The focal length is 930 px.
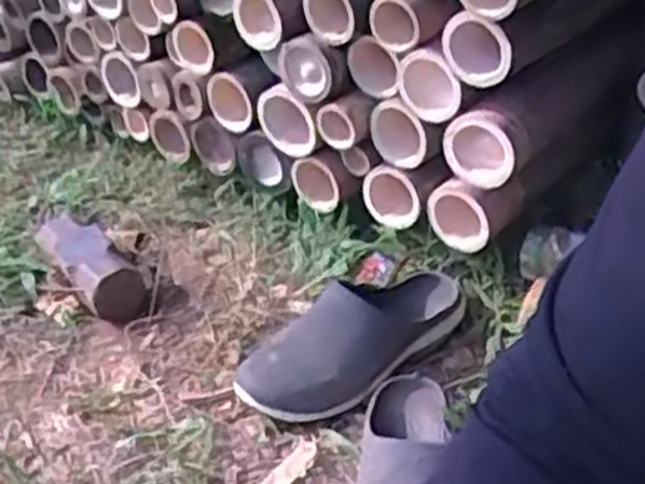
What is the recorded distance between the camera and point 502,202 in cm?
104.2

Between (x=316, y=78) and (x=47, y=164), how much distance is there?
584 mm

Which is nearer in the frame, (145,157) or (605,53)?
(605,53)

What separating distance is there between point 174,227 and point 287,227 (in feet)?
0.552

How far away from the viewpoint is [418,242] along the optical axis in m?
1.109

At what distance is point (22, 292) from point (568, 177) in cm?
69.9

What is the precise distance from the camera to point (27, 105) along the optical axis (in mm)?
1597

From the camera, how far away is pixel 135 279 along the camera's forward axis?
1.113 m

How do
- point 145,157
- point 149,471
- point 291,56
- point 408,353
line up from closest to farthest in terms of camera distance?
point 149,471 → point 408,353 → point 291,56 → point 145,157

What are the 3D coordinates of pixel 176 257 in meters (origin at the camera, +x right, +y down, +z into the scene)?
(-0.191, 0.020, 1.220)

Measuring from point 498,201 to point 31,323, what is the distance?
22.33 inches

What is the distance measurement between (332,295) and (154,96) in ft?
1.721

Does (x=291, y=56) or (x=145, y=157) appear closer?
(x=291, y=56)

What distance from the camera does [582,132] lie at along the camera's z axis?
1132 millimetres

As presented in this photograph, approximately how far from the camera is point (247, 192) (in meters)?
1.278

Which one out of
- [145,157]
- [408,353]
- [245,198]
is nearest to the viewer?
[408,353]

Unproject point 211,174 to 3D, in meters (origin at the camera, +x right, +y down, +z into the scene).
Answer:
(-0.160, -0.097, 1.341)

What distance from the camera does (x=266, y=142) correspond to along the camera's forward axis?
3.974 feet

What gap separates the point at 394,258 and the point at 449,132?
20.5 centimetres

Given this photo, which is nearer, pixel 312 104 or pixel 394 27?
pixel 394 27

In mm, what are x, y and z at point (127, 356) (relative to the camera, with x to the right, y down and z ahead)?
(-216, 127, 1041)

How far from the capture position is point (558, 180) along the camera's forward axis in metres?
1.141

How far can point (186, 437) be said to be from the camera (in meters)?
0.915
